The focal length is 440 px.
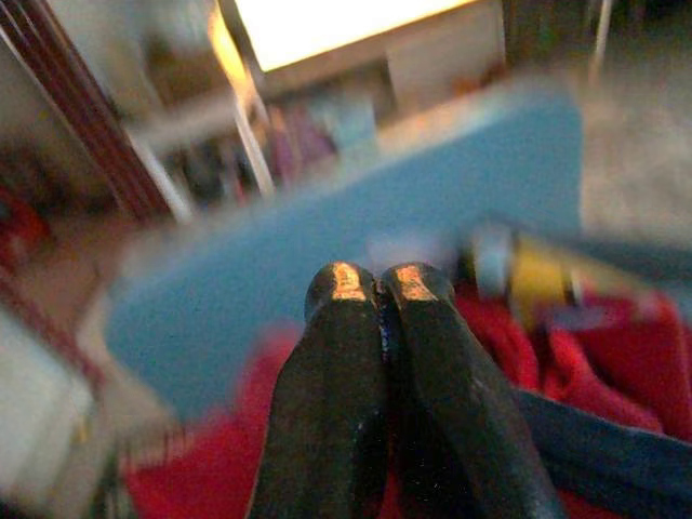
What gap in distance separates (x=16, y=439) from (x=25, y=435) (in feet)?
0.07

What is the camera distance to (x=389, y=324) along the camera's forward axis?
0.251 feet

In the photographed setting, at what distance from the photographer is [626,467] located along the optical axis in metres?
0.10

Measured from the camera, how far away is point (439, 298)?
0.08 meters

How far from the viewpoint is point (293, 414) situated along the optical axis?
2.27 inches

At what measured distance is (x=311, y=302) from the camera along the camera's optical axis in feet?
0.27

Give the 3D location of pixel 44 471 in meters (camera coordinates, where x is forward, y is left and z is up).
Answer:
(0.944, 0.658, -0.468)

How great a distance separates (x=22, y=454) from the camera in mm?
920

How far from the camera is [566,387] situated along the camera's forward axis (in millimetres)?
121

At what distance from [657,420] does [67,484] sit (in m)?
1.14

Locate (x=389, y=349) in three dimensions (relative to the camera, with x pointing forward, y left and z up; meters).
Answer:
(0.073, -0.007, -0.016)

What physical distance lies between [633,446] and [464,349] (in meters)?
0.07

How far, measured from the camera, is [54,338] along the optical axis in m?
1.05

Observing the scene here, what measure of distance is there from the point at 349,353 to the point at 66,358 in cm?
125.5

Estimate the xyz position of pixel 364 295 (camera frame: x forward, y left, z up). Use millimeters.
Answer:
(76, -3, -7)

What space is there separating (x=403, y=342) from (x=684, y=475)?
8.6cm

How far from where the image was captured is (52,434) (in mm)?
996
